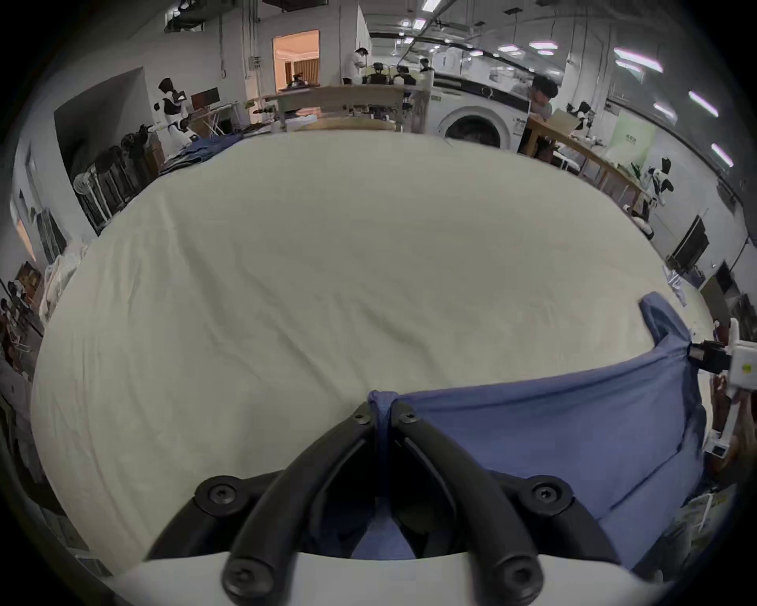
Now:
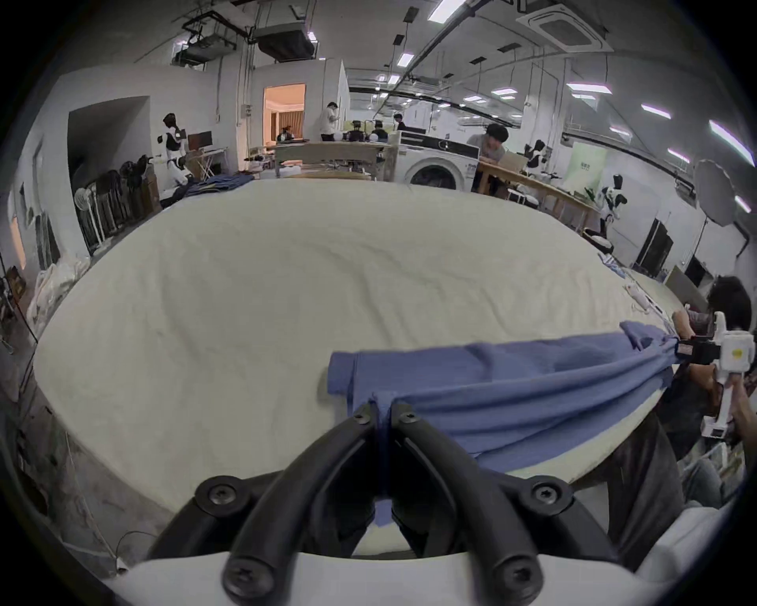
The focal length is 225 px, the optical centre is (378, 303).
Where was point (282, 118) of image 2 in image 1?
[297, 67]
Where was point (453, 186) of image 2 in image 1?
[496, 143]
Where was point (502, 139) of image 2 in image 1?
[550, 95]
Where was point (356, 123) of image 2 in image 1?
[378, 66]
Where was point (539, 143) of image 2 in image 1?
[584, 106]
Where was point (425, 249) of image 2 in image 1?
[493, 303]
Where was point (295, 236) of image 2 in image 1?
[247, 271]
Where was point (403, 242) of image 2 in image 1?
[452, 283]
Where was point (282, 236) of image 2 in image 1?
[227, 271]
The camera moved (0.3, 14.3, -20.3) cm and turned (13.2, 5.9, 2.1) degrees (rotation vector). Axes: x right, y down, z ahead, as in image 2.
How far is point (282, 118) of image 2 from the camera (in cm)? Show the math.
In image 1: (297, 67)
Lens distortion: too large to triangulate
Depth by eye ≈ 422.3 cm
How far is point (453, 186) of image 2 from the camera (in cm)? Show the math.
In image 1: (496, 143)
Lens distortion: too large to triangulate
Depth by eye ≈ 143.4 cm
